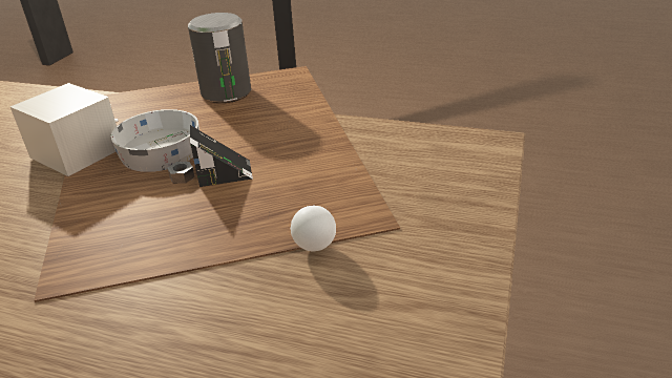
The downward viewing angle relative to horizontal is 34 degrees.
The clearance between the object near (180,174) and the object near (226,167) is 0.5 cm.
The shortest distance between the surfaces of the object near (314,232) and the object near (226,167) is 12.4 cm.
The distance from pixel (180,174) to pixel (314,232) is 21.0 cm.
